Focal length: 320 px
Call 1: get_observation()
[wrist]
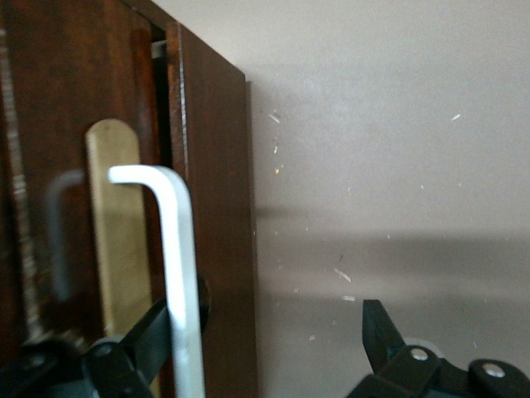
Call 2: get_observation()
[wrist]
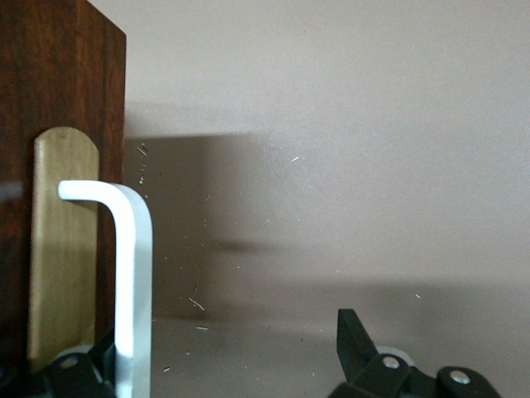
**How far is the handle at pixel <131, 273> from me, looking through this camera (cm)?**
11.3 centimeters

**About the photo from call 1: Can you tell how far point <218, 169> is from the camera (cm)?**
21.6 centimeters

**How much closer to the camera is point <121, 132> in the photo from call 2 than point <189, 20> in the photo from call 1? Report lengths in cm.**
13.0 centimeters

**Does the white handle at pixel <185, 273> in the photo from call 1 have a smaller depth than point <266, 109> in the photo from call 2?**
Yep

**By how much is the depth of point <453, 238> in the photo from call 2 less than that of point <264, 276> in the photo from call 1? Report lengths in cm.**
5.3 centimeters

